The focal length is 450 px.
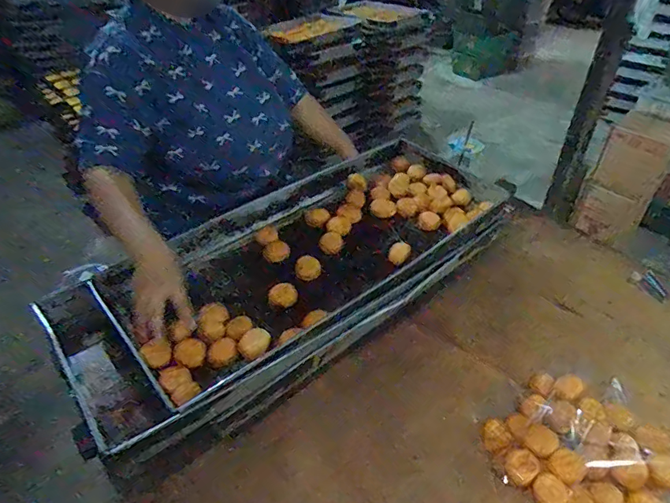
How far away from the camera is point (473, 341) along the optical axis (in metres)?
0.955

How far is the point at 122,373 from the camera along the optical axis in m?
0.727

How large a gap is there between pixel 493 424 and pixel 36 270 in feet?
2.760

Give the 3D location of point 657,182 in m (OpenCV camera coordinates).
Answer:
(1.442, -0.306, 2.034)

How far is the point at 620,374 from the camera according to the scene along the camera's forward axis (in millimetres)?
874

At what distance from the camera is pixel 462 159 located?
135.4cm

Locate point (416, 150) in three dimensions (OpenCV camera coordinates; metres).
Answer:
(0.221, -0.275, 1.241)

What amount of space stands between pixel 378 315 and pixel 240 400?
1.007 ft

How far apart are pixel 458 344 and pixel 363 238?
31.1 centimetres

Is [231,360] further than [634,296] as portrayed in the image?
No

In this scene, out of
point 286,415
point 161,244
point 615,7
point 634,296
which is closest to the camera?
point 286,415

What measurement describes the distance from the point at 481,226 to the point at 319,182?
1.275ft

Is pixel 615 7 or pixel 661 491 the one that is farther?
pixel 615 7

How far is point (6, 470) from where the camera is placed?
63.4 centimetres

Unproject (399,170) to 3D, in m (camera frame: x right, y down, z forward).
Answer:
(0.170, -0.214, 1.198)

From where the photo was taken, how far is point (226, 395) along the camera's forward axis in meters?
0.668

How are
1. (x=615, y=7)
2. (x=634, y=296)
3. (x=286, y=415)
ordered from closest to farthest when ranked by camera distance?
(x=286, y=415), (x=634, y=296), (x=615, y=7)

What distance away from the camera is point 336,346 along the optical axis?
32.69 inches

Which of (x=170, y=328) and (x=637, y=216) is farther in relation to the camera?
(x=637, y=216)

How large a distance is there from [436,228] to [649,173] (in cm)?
157.2

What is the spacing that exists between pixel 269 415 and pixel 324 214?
1.549 feet

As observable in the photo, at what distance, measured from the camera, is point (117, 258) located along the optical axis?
879mm

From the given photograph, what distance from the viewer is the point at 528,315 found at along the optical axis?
3.325 ft
